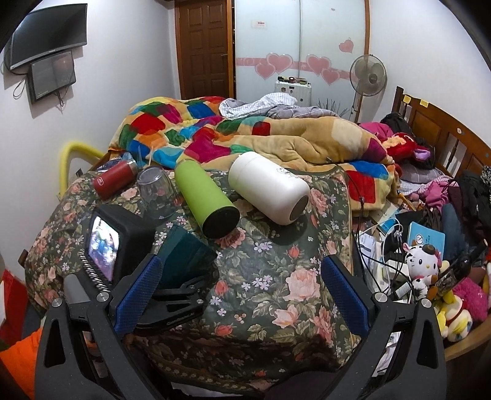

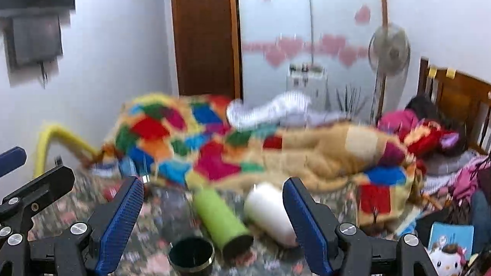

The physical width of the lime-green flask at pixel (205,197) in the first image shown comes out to 6.2 cm.
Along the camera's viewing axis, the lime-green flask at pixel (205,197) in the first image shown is 29.6 cm out.
